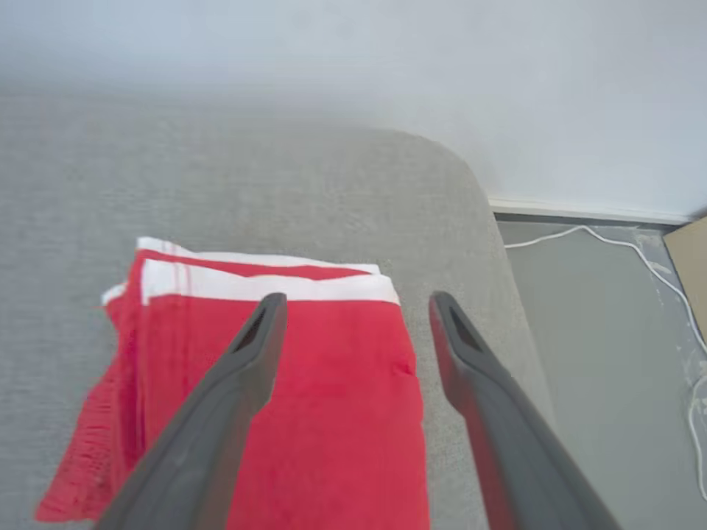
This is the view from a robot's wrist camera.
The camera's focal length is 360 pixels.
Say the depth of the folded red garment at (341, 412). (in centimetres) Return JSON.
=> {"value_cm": 18.2}
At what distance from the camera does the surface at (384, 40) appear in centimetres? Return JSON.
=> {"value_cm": 33.7}
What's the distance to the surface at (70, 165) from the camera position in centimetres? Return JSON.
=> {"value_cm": 22.5}
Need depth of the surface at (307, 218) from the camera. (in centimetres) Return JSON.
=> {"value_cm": 26.0}
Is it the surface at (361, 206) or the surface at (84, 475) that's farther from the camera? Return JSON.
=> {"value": "surface at (361, 206)"}
